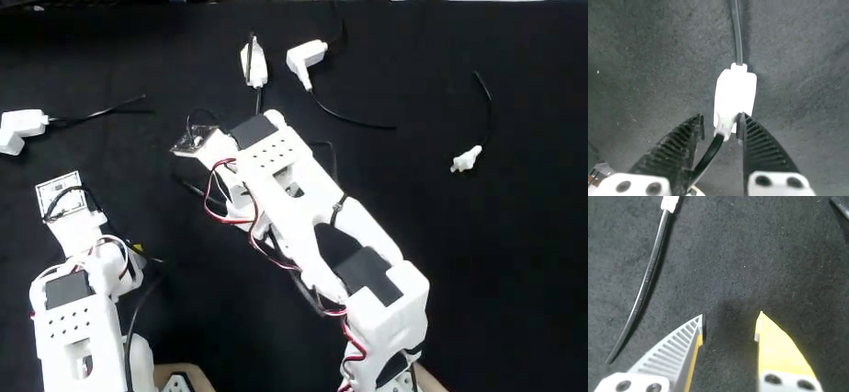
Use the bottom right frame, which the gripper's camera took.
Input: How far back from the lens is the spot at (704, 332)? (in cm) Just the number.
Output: 12.1
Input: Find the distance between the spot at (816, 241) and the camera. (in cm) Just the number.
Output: 14.9
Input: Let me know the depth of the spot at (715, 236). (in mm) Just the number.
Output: 147
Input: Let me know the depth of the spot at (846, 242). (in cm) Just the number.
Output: 15.0
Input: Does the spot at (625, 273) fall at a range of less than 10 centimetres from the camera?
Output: No.
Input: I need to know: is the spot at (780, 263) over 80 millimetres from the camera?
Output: Yes.
